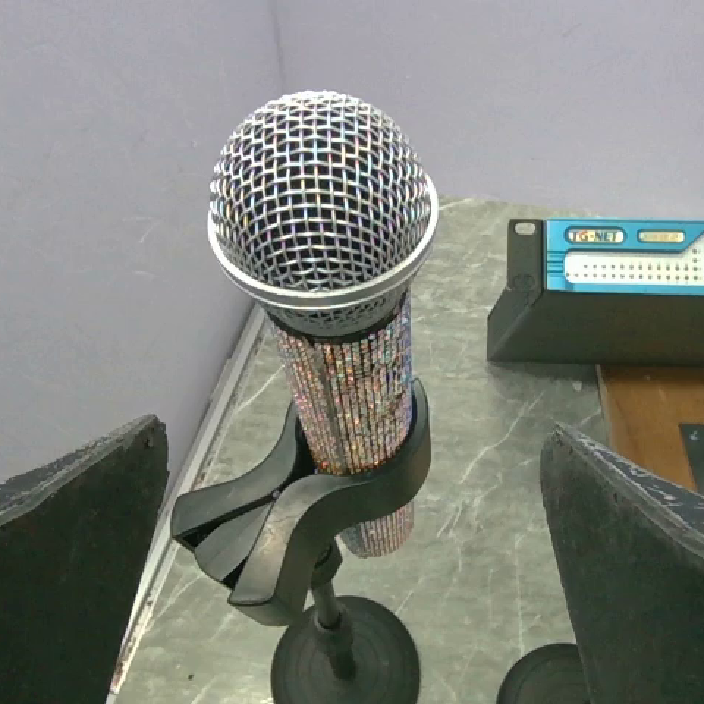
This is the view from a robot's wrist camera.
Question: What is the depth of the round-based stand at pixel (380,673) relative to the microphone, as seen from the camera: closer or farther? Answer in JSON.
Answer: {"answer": "farther"}

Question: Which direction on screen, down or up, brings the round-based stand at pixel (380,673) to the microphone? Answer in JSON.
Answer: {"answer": "up"}

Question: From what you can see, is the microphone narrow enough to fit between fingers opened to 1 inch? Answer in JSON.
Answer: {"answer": false}

